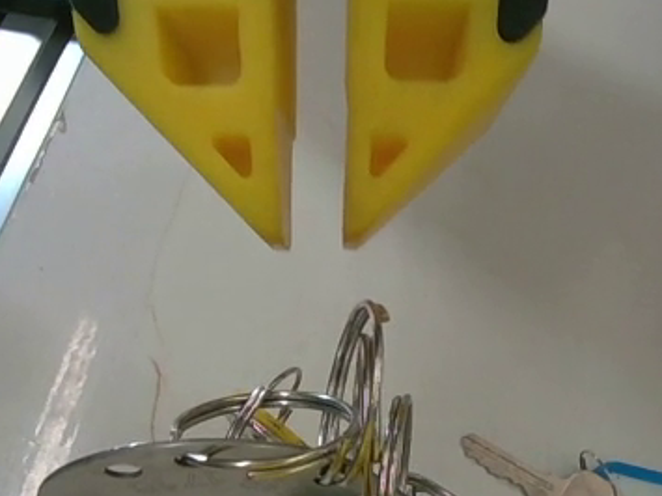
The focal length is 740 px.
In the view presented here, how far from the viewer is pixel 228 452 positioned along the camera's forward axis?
100mm

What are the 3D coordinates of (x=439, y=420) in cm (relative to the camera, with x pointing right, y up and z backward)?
(3.5, -5.5, -23.0)

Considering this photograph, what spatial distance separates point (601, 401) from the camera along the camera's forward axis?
236mm

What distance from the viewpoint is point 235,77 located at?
4.30 inches

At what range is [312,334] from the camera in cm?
24.5

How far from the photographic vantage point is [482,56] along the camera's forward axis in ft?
0.319

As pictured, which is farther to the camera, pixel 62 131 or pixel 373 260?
pixel 62 131

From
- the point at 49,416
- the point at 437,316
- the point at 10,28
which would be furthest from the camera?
the point at 10,28

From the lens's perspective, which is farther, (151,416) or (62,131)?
(62,131)

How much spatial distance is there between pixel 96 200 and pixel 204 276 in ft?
0.169

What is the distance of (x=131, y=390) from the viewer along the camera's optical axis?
23.0 centimetres

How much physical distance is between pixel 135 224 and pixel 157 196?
0.014 m

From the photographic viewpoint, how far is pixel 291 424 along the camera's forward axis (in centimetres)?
22.6

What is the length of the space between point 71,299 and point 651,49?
276 mm

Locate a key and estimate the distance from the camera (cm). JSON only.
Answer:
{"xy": [511, 476], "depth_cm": 21.9}

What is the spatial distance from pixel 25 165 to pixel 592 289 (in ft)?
0.698

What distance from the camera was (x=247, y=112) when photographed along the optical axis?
99 mm

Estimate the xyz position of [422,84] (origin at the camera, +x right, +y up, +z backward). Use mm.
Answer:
(12, 22, -98)
